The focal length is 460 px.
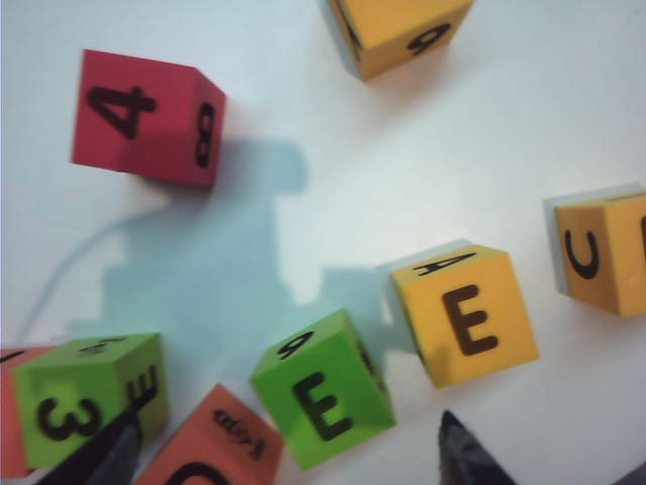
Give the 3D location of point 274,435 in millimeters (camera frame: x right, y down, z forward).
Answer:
(-33, 108, 259)

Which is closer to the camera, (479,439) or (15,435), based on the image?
(15,435)

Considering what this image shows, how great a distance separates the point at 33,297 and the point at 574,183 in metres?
0.308

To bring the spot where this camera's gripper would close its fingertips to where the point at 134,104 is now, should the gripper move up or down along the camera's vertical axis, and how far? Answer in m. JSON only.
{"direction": "up", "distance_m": 0.099}

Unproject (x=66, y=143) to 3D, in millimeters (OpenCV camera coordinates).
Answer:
(-147, -55, 256)

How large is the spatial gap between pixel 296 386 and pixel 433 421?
9.6cm

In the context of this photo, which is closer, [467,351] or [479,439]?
[467,351]

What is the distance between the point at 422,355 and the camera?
21.5 centimetres

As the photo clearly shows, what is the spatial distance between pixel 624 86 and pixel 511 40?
0.210ft

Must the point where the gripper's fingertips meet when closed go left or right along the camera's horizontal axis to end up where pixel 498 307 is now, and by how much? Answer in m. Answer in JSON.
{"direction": "right", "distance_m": 0.083}

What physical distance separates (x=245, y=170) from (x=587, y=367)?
21.8 centimetres

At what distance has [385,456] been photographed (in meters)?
0.263

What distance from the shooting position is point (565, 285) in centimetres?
25.1

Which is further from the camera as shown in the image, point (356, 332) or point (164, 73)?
point (356, 332)

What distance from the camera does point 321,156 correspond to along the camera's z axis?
251mm

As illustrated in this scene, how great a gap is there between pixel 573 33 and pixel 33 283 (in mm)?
325

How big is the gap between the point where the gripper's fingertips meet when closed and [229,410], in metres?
0.167

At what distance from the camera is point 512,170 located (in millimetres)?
247

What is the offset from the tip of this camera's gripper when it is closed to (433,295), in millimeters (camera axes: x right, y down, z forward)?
(55, -15, 110)

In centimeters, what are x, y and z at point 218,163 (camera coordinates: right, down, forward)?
(-6.2, -4.5, 25.3)

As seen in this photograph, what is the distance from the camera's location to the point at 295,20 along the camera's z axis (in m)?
0.245

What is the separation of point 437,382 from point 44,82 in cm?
26.0

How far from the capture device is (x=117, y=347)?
23.7 cm

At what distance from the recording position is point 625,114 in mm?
242

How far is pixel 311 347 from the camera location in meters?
0.210
